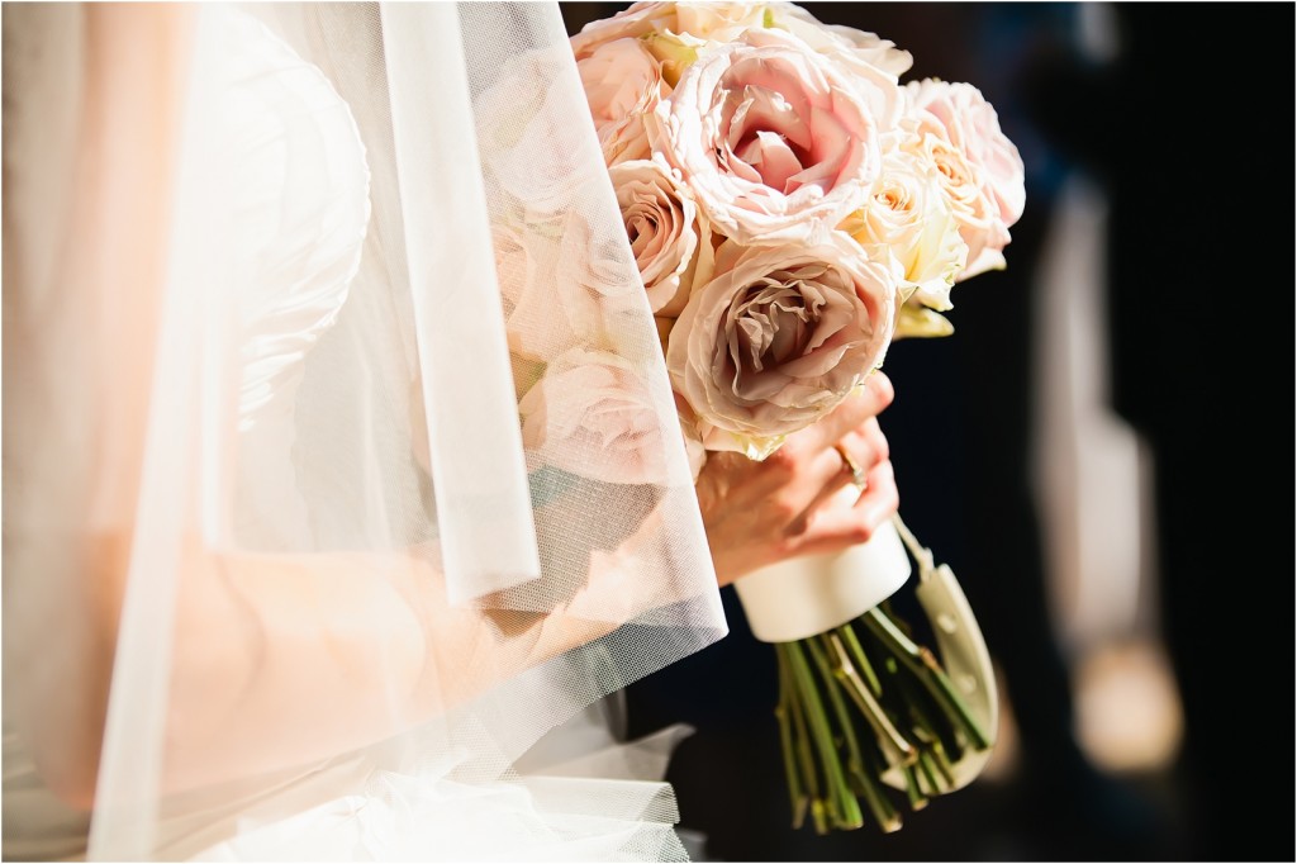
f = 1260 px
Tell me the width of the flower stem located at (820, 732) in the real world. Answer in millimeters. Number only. 7
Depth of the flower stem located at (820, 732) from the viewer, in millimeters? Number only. 550
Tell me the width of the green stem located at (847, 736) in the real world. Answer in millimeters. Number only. 6
